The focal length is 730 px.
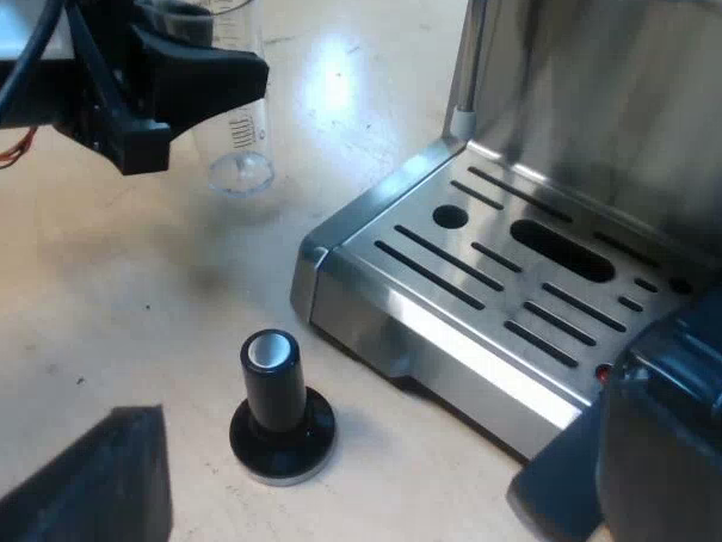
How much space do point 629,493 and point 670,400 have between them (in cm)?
1.4

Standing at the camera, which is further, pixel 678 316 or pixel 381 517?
pixel 381 517

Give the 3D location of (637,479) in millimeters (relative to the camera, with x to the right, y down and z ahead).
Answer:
(37, 28, 96)

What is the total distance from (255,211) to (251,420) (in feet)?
0.56

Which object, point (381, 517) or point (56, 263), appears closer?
point (381, 517)

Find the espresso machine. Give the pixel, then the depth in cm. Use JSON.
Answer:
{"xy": [600, 110], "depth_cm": 35.1}

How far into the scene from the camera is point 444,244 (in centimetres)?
36.4

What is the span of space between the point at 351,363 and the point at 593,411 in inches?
8.41

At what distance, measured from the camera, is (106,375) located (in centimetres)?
38.0

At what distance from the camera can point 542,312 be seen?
1.100 feet

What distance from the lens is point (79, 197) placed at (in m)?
0.48

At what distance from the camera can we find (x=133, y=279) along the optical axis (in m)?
0.43

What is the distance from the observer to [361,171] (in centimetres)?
49.3

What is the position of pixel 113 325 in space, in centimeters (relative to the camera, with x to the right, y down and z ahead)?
(-13.5, 3.0, 40.3)

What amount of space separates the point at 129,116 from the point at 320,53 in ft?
1.10

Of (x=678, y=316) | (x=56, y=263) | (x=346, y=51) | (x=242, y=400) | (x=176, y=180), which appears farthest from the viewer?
(x=346, y=51)

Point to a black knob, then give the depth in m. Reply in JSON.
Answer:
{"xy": [278, 402], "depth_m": 0.310}

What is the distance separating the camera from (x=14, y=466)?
0.34 meters

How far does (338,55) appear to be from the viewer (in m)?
0.59
